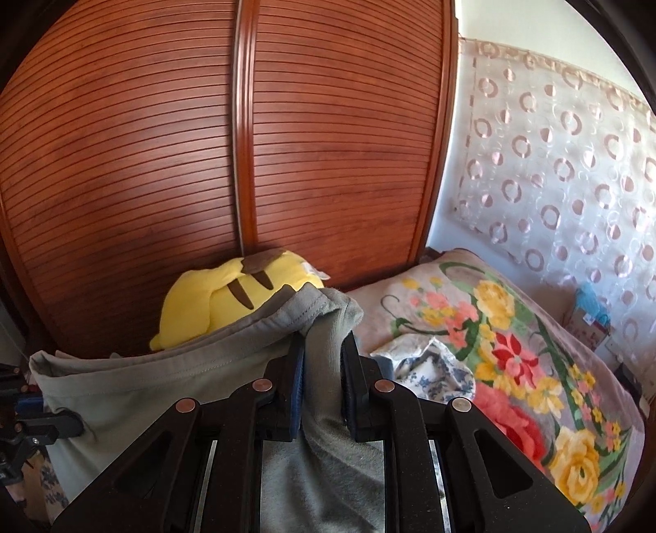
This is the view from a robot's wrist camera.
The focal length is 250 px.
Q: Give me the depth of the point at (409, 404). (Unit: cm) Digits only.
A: 6.7
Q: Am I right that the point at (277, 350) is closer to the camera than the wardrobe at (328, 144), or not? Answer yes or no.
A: Yes
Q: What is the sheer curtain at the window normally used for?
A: It is normally used to cover a window for privacy while softening the light.
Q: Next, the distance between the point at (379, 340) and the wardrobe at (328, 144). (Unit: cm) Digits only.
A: 51.3
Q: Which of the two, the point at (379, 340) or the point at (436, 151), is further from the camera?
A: point at (436, 151)
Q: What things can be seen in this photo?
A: There is a wooden wardrobe, a yellow plush item with brown stripes, a greyish-green cloth, floral bedding, a sheer curtain and black gripper arms.
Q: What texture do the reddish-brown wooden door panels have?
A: They are covered in thin horizontal grooves, like narrow slats.
